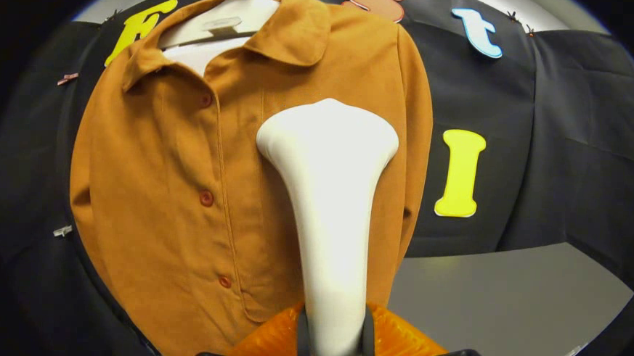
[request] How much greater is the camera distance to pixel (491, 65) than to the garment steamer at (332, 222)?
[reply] 456 millimeters
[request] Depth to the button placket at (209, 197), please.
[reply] 197 millimeters
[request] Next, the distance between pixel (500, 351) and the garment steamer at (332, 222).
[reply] 259 millimeters
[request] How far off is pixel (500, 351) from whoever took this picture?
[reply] 123 millimeters
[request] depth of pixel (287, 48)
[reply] 176 millimeters
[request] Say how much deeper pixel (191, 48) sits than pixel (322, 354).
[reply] 93 millimeters
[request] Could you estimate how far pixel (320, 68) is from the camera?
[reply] 192 millimeters
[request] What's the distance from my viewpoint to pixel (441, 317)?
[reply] 200 millimeters
